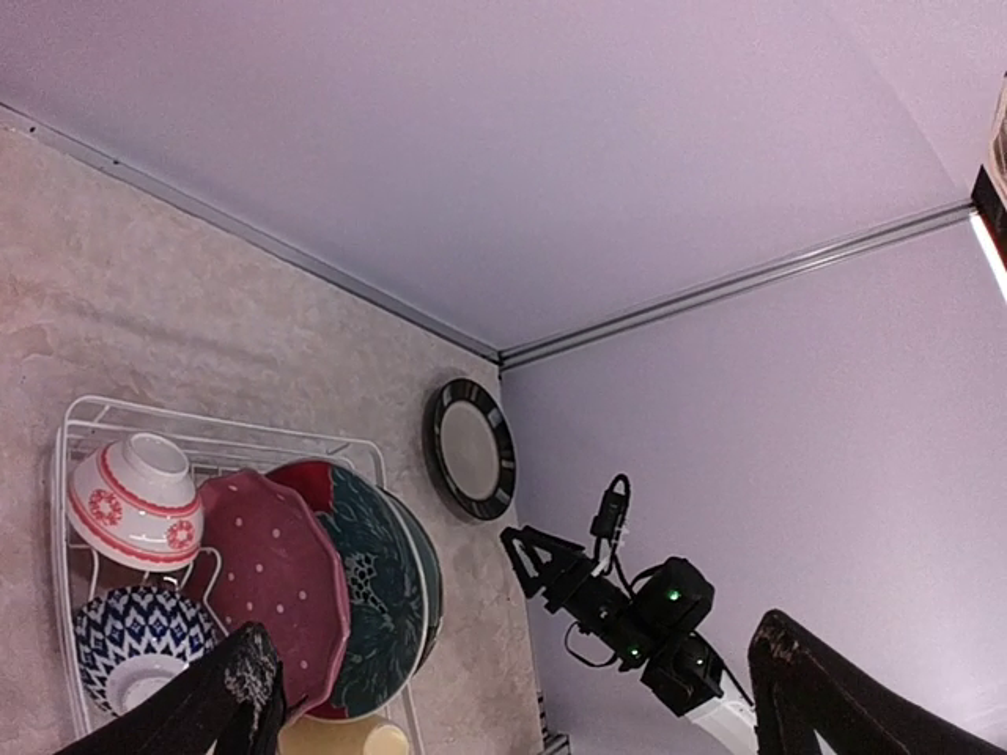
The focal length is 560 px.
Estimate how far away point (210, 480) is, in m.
0.39
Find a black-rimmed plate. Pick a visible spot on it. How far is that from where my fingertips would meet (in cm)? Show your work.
Where the fingertips would meet: pixel (511, 653), depth ≈ 9.4 cm
Black-rimmed plate: pixel (466, 433), depth ≈ 87.1 cm
Ahead = object depth - fingertip depth = 87.1 - 9.4 = 77.7 cm
Right of the fingertips ≈ -6.2 cm
Down from the fingertips ≈ 3.5 cm
Distance = sqrt(ahead^2 + right^2 + down^2) = sqrt(77.7^2 + (-6.2)^2 + 3.5^2) = 78.0 cm
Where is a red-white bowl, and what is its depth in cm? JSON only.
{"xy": [134, 510], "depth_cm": 29.5}
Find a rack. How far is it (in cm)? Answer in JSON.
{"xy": [92, 578], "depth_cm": 27.5}
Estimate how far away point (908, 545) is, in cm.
67.3
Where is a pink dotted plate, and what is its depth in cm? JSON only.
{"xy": [280, 581], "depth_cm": 36.4}
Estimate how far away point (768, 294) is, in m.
0.88
